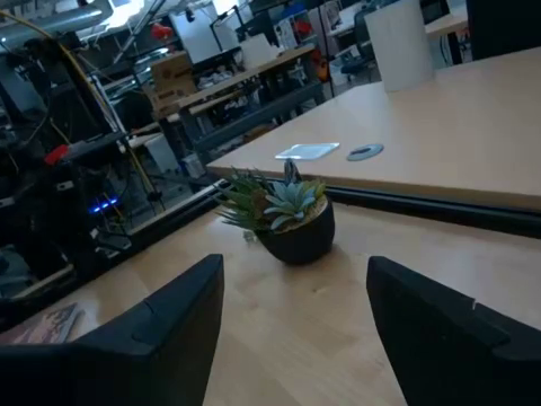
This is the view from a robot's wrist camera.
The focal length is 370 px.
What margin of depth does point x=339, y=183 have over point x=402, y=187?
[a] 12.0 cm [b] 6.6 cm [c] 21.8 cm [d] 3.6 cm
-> a
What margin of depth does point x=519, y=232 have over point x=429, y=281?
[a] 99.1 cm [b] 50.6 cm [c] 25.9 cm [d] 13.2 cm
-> c
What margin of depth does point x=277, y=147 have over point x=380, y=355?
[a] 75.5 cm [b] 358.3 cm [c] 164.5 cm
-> a
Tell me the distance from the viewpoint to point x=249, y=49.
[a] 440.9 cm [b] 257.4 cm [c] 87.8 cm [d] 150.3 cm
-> b
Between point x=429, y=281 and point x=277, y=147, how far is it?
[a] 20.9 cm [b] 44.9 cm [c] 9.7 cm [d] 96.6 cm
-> d
